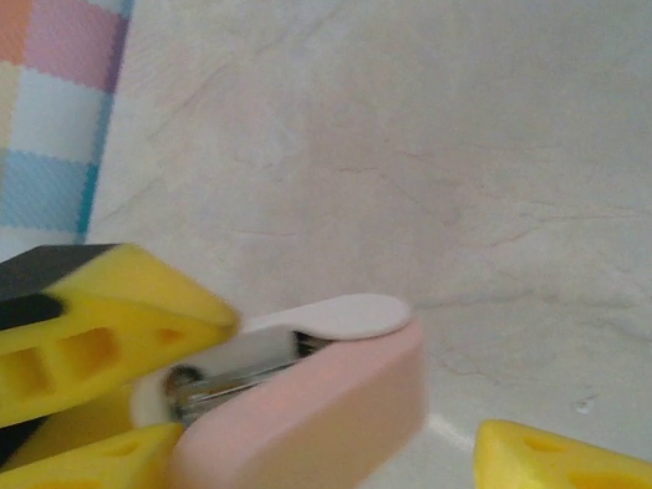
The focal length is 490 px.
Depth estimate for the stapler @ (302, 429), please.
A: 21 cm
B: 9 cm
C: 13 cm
B: 9 cm
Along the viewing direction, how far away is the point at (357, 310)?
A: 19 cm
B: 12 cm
B: 12 cm
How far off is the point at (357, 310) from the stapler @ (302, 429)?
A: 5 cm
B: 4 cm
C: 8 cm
B: 4 cm
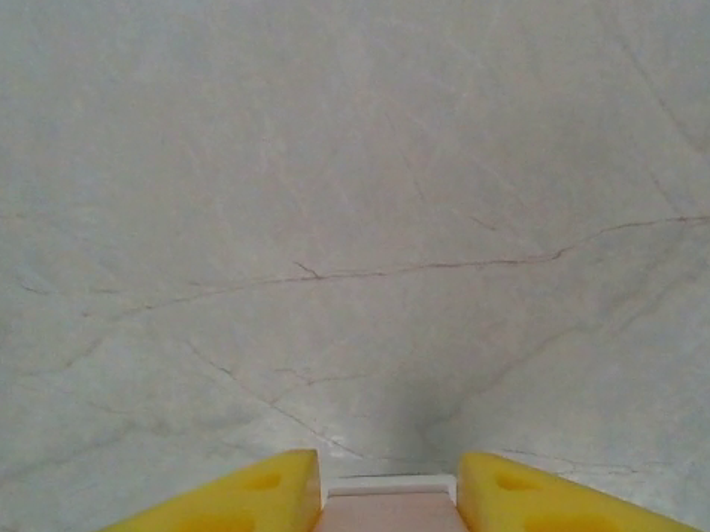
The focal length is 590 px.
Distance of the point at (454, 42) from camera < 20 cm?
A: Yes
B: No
A: Yes
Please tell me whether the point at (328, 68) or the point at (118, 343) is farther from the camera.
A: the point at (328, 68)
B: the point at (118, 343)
B: the point at (118, 343)
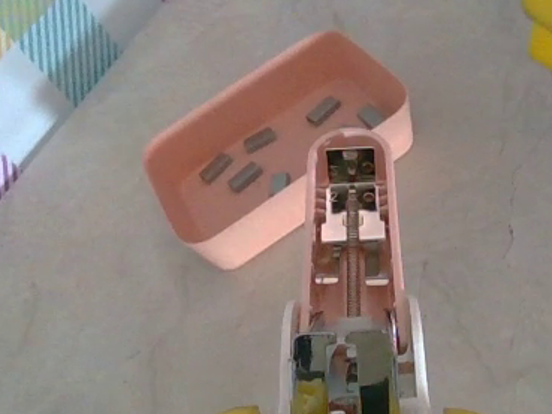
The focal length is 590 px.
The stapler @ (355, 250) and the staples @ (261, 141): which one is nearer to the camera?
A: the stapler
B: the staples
A: the stapler
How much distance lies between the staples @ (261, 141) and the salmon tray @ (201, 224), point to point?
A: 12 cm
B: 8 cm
B: 8 cm
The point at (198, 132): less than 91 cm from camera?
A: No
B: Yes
B: Yes
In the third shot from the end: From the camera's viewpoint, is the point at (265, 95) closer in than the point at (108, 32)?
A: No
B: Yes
B: Yes
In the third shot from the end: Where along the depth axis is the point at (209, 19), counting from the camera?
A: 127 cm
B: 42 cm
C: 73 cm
B: 42 cm
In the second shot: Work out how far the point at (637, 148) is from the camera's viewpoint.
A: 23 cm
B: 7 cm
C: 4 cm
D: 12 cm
D: 12 cm
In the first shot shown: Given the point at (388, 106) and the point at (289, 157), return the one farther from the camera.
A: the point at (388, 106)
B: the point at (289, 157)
B: the point at (289, 157)
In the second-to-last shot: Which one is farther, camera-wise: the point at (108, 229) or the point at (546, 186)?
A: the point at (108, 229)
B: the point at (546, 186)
A: the point at (108, 229)
